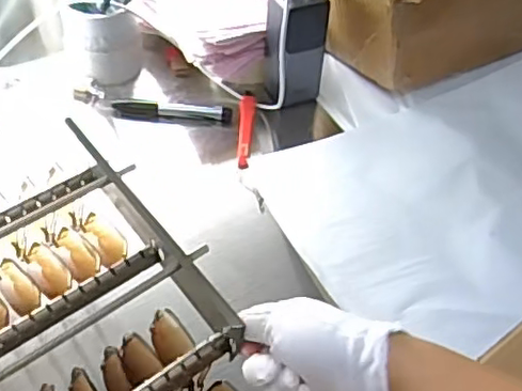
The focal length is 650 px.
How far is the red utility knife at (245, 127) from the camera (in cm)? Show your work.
Opposite edges: (248, 93), (245, 169)
True size across the line of sight ≈ 8.5 cm
Size in the image = √((248 − 245)² + (169 − 93)²) = 76 px
Distance from the camera = focal length × true size ÷ size in the image = 650 × 8.5 ÷ 76 = 72.7 cm
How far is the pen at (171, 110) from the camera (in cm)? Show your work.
Opposite edges: (109, 107), (233, 116)
True size across the line of sight ≈ 14.2 cm
Size in the image = √((233 − 109)² + (116 − 107)²) = 124 px
Distance from the camera = focal length × true size ÷ size in the image = 650 × 14.2 ÷ 124 = 74.4 cm
